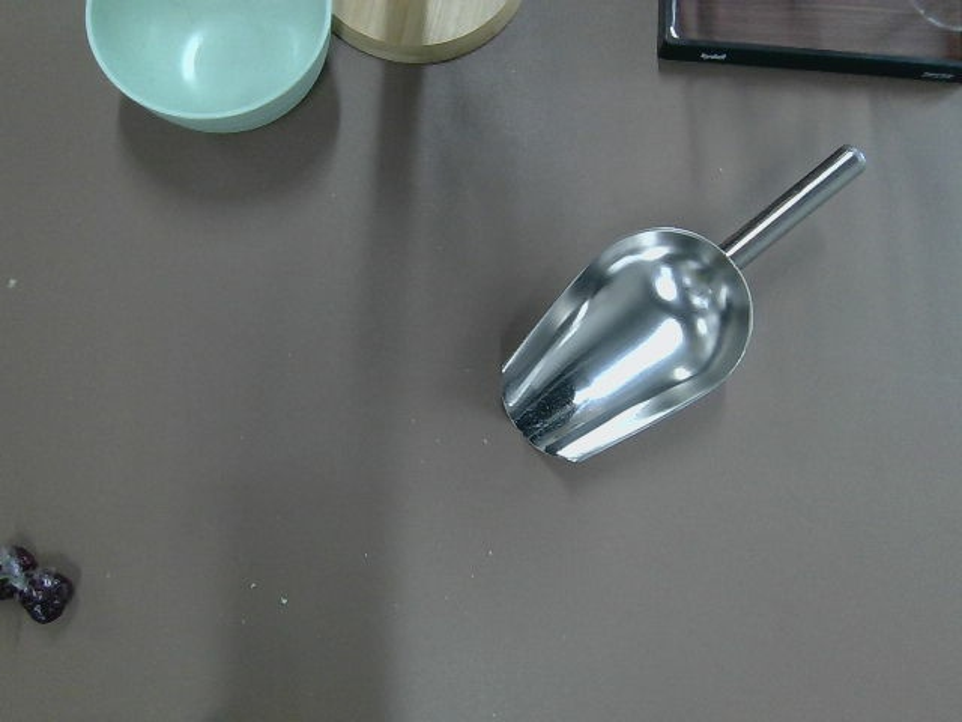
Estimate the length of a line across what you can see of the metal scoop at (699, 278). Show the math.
Actual span ≈ 20.3 cm
Opposite edges: (533, 445), (792, 187)
Span in pixels = √((792 − 533)² + (445 − 187)²) = 366 px
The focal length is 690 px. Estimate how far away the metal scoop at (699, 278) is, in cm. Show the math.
Distance from the camera = focal length × actual span ÷ span in pixels = 690 × 20.3 ÷ 366 = 38.3 cm
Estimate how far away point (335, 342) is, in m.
0.41
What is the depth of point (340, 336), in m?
0.41
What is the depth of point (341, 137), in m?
0.43
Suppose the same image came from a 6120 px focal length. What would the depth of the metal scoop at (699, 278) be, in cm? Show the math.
Distance from the camera = focal length × actual span ÷ span in pixels = 6120 × 20.3 ÷ 366 = 339.4 cm
